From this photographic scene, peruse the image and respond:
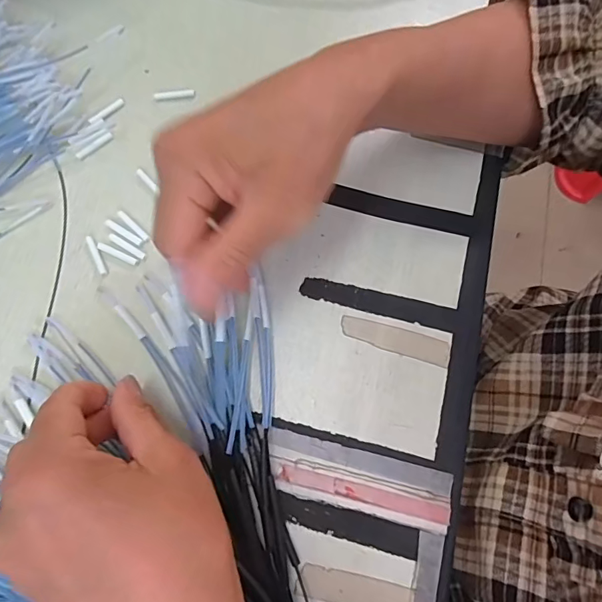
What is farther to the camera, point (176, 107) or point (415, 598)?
point (176, 107)

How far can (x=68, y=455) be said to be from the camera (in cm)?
15.8

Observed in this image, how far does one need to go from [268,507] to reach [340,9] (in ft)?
1.08

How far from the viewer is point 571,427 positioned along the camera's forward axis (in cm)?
20.9

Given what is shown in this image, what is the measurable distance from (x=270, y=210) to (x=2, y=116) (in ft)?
0.69

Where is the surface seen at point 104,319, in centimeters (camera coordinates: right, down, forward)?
(-11.1, 1.1, 25.2)

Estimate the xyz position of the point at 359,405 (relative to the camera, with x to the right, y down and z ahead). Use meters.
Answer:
(0.032, 0.056, 0.243)

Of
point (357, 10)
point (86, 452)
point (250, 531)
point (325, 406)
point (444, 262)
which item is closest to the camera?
point (86, 452)

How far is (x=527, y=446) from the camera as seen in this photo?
0.23m

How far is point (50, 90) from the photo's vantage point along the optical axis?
28.0cm

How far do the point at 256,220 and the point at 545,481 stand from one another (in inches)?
7.42

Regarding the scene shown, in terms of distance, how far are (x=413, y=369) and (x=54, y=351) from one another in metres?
0.20

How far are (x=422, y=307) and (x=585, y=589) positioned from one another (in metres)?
0.15

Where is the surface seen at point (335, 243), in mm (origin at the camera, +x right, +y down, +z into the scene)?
(21, -35, 269)

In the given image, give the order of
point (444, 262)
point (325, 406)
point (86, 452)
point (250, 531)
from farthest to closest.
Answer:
1. point (444, 262)
2. point (325, 406)
3. point (250, 531)
4. point (86, 452)

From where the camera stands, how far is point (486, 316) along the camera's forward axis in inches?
16.42

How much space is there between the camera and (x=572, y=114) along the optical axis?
9.78 inches

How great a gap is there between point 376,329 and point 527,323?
130 mm

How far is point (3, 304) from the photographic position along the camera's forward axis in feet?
0.84

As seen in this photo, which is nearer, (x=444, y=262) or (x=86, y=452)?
(x=86, y=452)

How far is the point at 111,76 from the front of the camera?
294mm

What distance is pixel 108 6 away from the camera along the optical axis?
31.2cm

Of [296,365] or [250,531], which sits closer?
[250,531]
